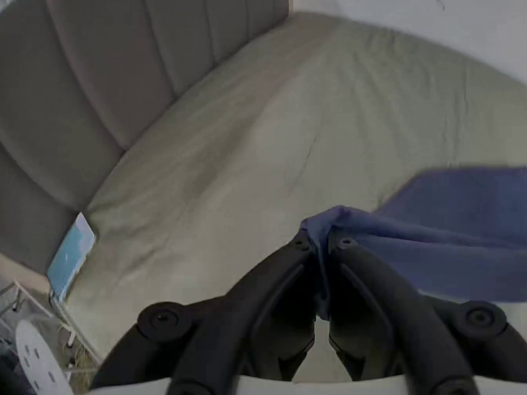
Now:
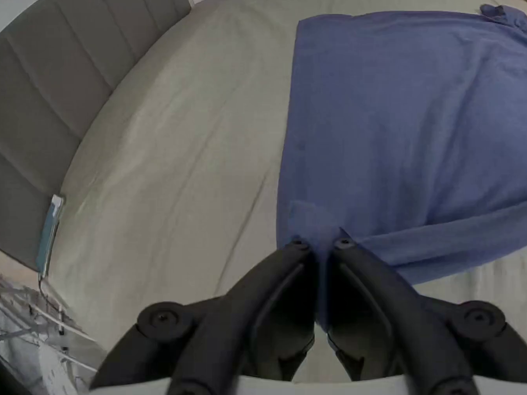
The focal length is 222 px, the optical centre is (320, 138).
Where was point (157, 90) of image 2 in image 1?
[241, 165]
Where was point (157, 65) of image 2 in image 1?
[241, 104]
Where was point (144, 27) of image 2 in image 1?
[233, 26]
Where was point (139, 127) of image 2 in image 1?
[213, 223]
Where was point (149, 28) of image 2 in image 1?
[238, 28]
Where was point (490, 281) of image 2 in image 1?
out of view
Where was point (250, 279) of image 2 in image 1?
on the gripper
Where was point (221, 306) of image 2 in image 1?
on the gripper
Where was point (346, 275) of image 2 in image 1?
on the gripper
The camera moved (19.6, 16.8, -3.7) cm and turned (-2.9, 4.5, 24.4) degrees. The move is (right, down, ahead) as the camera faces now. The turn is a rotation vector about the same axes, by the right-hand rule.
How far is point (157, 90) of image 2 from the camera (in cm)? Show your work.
Match in image 1: (241, 165)
Lens distortion: too large to triangulate
Estimated depth ≈ 35.1 cm
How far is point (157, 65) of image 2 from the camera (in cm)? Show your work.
Match in image 1: (241, 104)
Lens distortion: too large to triangulate
Estimated depth ≈ 43.0 cm
